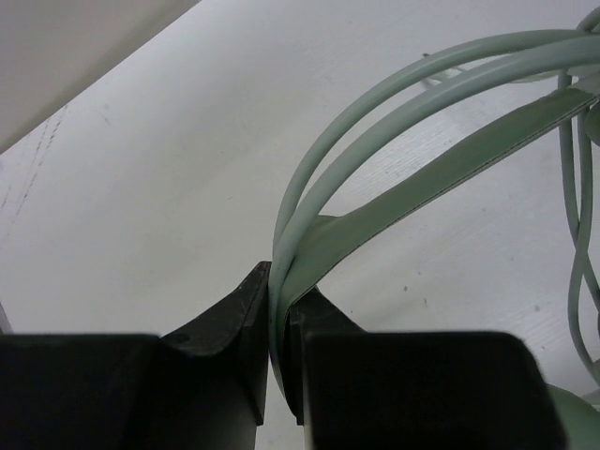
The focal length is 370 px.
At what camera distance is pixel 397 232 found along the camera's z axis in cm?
44.5

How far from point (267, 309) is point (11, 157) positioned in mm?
647

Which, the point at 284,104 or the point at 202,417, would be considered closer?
the point at 202,417

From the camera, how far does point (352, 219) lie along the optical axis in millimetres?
106

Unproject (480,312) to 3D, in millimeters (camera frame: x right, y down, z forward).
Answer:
(205, 95, 420)

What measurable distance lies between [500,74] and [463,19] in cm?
43.3

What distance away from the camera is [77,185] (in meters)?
0.536

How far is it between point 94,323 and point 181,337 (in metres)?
0.531

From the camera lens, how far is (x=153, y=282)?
0.503 metres

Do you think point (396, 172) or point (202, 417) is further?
point (396, 172)

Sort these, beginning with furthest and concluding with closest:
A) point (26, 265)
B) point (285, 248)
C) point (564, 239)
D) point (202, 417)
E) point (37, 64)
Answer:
point (26, 265), point (37, 64), point (564, 239), point (285, 248), point (202, 417)

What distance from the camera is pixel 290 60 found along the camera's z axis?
486 mm

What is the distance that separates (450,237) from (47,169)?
58.1cm

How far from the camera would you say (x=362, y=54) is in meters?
0.468

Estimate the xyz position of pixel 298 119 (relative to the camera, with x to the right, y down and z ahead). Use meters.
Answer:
(-0.005, -0.145, 0.479)

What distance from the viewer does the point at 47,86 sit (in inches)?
20.39

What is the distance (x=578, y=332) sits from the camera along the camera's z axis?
0.398 meters
